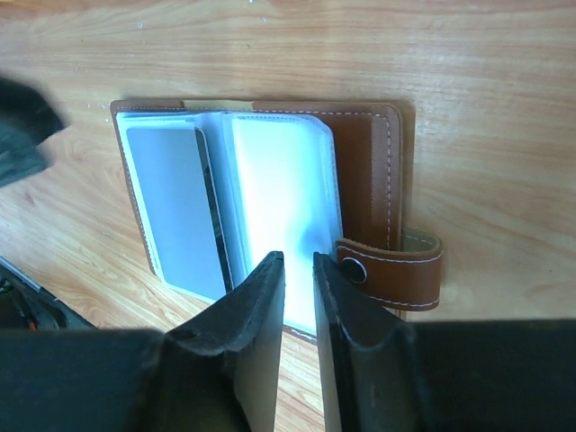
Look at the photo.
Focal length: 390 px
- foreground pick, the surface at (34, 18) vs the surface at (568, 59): The surface at (568, 59)
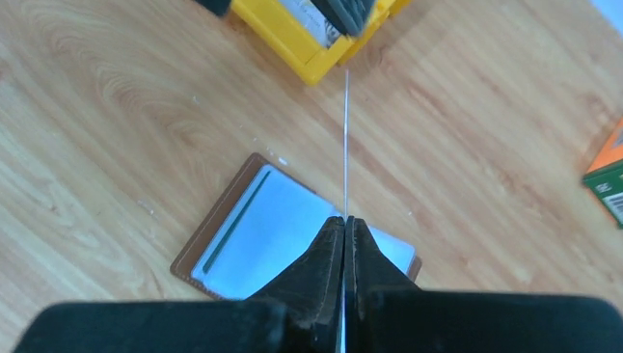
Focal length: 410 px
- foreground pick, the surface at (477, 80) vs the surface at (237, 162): The surface at (237, 162)
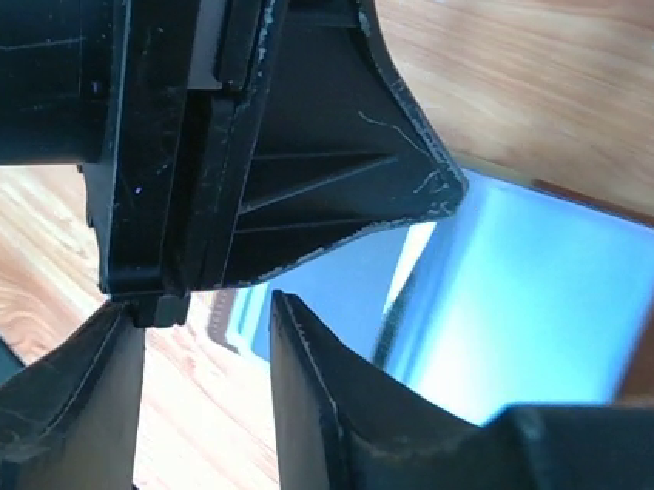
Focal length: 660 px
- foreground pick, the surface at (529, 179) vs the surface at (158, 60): The surface at (158, 60)
